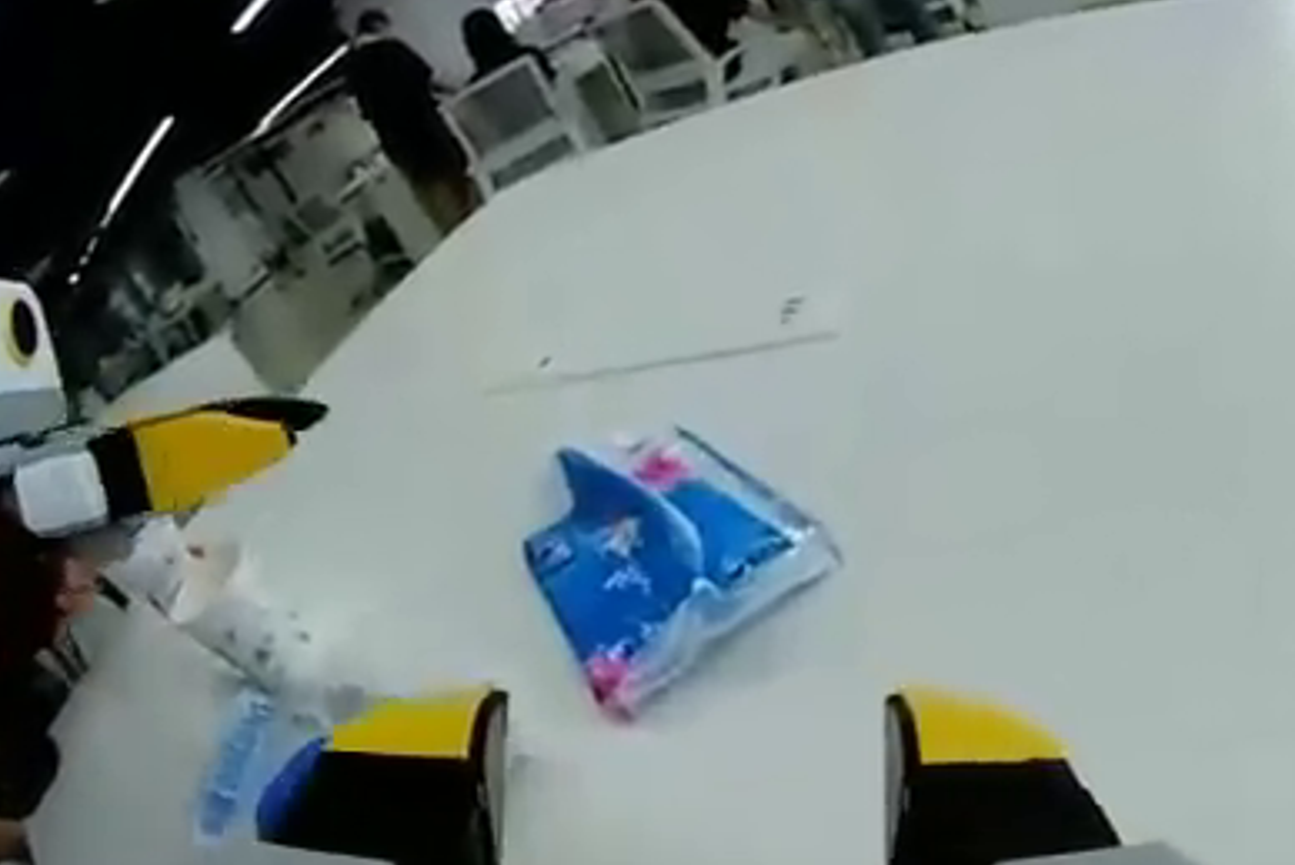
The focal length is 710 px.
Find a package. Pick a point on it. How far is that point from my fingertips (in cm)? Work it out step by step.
Where the fingertips would meet: at (744, 679), depth ≈ 12.8 cm
Package: at (672, 546), depth ≈ 28.0 cm
Forward = object depth - fingertip depth = 28.0 - 12.8 = 15.2 cm
Right of the fingertips ≈ -1.7 cm
Down from the fingertips ≈ 0.7 cm
Total distance = √(forward² + right² + down²) = √(15.2² + (-1.7)² + 0.7²) = 15.3 cm
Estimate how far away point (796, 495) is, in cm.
30.3
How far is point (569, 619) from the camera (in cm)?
29.8
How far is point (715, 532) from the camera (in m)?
0.281
